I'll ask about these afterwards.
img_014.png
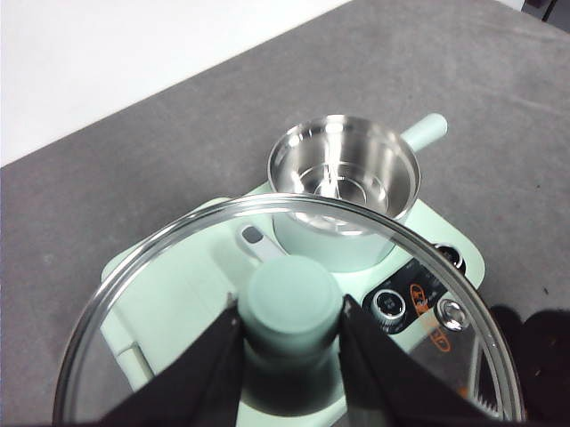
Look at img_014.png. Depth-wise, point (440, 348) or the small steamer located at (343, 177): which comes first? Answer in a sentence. Between point (440, 348) and the small steamer located at (343, 177), the lens is nearest to point (440, 348).
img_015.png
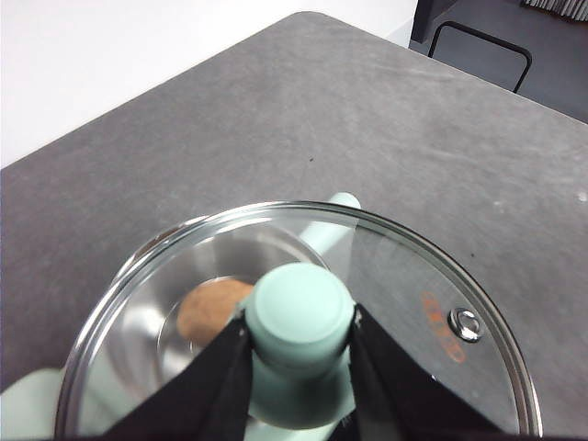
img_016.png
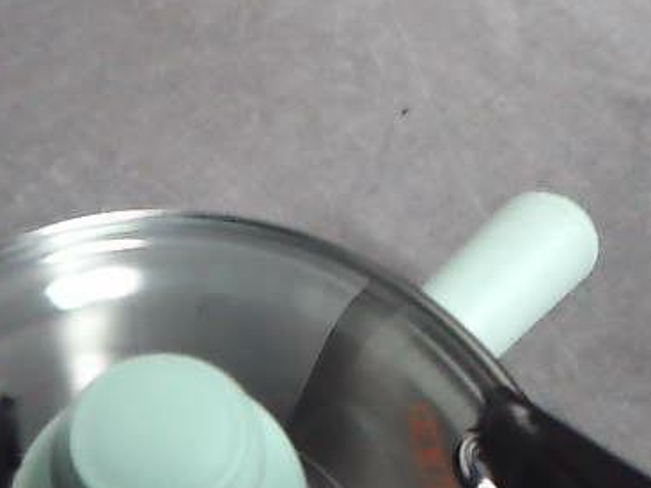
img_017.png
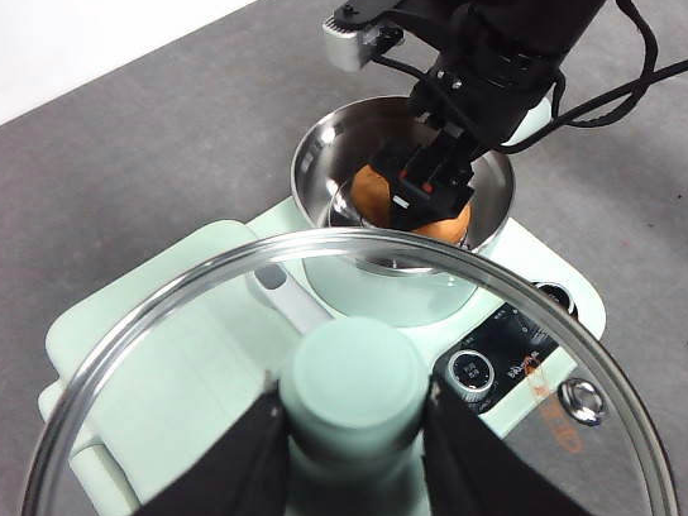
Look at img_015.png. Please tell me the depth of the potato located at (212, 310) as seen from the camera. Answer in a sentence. The camera sees the potato located at (212, 310) at a depth of 167 mm.
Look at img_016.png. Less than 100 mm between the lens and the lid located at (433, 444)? no
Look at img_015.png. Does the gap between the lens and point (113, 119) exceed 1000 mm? no
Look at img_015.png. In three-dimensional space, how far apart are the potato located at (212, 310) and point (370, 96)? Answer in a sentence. The real-world distance between the potato located at (212, 310) and point (370, 96) is approximately 598 mm.
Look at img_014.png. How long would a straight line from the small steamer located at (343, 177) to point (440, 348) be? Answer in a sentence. Measured point to point, the small steamer located at (343, 177) and point (440, 348) are 203 mm apart.
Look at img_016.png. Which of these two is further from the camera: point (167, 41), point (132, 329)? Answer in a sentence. Between point (167, 41) and point (132, 329), the one lying at greater depth is point (167, 41).
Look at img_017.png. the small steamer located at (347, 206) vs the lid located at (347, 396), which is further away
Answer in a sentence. Between the small steamer located at (347, 206) and the lid located at (347, 396), the one lying at greater depth is the small steamer.
